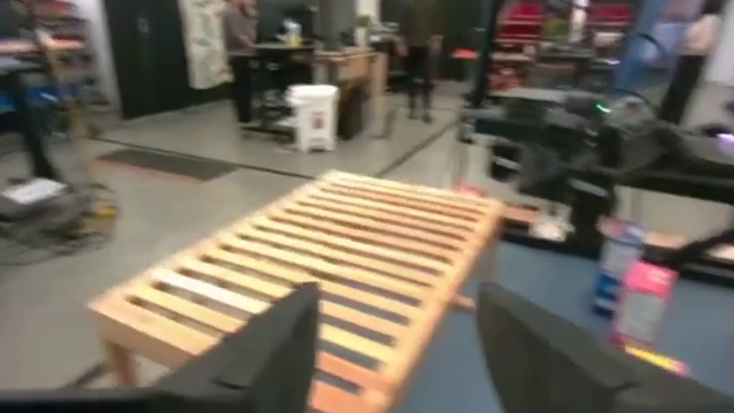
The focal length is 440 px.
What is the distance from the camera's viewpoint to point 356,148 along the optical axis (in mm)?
4506

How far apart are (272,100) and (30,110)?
2220 millimetres

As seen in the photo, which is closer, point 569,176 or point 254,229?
point 254,229

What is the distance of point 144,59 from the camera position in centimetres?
494.0

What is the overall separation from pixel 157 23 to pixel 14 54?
5.951ft

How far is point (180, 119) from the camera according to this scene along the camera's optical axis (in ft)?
18.028

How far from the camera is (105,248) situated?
2.592m

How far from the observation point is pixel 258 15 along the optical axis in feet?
14.607

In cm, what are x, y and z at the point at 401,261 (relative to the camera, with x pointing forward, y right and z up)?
(43.1, 3.4, -5.5)

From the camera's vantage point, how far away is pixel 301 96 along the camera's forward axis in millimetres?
4176

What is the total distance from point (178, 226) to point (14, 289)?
0.933m

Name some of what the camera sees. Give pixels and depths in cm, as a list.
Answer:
- shelf (316, 269): 40.9 cm

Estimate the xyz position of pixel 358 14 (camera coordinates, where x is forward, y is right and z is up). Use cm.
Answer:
(534.9, -10.7, 232.1)

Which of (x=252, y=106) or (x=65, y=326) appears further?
(x=252, y=106)

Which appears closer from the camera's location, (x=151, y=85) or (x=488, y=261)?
(x=488, y=261)

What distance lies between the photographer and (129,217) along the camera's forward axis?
2.986m

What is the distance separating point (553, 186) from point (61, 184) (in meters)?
3.557

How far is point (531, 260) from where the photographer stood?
0.770 meters
